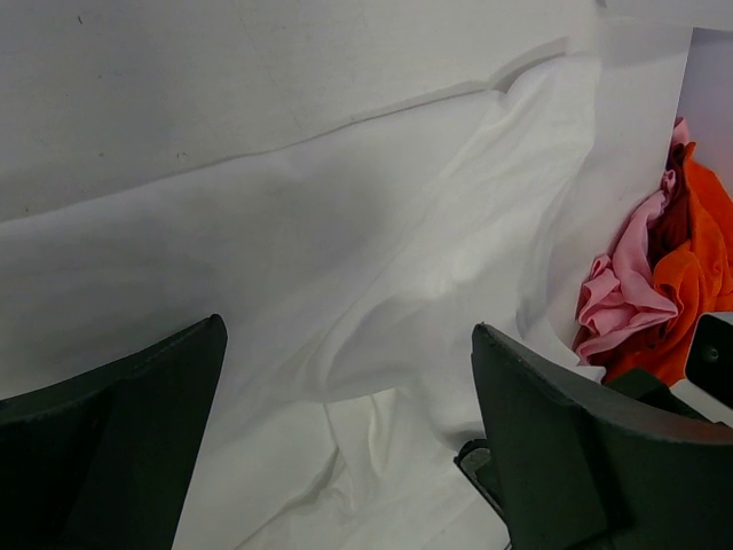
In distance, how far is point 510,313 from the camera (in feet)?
1.028

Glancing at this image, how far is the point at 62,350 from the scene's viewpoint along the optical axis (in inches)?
5.02

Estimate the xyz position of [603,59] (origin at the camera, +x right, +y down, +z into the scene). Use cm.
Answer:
(17.1, -15.7, 31.8)

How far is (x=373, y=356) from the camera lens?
21.8cm

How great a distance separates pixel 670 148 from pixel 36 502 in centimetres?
61.4

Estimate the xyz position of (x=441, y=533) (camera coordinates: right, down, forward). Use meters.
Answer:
(0.055, 0.183, 0.319)

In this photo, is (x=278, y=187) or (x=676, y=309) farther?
(x=676, y=309)

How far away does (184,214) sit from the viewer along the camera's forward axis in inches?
5.53

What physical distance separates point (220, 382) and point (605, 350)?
1.250ft

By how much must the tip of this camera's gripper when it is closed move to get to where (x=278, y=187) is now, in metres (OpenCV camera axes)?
(-0.025, -0.050, 0.011)

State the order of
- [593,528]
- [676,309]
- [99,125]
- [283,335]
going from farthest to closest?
[676,309], [283,335], [99,125], [593,528]

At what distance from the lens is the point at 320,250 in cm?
18.0

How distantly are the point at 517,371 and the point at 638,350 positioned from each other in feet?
1.271

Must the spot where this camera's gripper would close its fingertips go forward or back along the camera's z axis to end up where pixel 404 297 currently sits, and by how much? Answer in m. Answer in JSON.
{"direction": "forward", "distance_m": 0.072}

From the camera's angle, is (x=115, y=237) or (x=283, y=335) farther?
(x=283, y=335)

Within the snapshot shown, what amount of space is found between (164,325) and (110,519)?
0.070 m

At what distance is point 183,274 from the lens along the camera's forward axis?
145mm

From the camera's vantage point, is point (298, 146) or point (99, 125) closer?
point (99, 125)

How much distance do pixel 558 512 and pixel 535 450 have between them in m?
0.013

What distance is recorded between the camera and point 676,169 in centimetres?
49.5

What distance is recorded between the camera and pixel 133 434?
0.303 feet

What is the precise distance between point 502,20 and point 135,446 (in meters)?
0.246

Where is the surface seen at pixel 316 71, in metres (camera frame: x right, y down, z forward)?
(-0.018, -0.075, 0.162)

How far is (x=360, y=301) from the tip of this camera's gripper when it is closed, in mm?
53

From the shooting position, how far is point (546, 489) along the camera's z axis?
0.087 metres

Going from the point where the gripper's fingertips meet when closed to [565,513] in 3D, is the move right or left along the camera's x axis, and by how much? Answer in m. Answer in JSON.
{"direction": "right", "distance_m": 0.042}

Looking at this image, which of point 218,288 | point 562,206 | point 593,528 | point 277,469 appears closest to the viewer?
point 593,528
